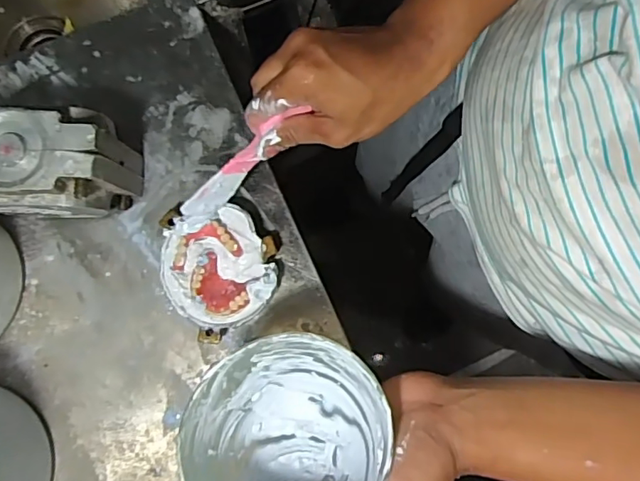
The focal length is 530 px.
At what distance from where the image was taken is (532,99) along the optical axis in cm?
29.8

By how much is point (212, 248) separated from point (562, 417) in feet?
0.973

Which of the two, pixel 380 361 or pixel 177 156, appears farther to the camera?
pixel 380 361

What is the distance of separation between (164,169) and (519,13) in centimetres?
33.1

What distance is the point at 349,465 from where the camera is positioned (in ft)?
1.279

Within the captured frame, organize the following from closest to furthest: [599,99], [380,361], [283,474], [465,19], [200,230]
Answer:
1. [599,99]
2. [465,19]
3. [283,474]
4. [200,230]
5. [380,361]

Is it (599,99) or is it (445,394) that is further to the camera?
(445,394)

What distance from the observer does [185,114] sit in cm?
50.1

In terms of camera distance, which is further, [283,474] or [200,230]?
[200,230]

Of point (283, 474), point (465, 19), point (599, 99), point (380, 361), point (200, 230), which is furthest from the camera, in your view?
point (380, 361)

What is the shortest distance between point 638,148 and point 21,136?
1.321ft

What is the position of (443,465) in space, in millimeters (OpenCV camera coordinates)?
(74, 134, 325)

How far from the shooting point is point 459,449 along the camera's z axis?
0.334 metres

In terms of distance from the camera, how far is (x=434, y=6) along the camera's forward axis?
1.125 ft

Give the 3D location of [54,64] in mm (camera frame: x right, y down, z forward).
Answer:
(-254, -169, 501)

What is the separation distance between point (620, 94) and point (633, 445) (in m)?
0.207

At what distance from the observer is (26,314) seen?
48.2cm

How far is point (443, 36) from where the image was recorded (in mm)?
346

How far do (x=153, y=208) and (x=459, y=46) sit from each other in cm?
30.5

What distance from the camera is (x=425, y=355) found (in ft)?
4.282

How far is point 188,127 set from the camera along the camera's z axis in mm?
501

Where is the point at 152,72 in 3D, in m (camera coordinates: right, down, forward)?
(-0.162, -0.163, 0.504)

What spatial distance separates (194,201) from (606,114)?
12.21 inches
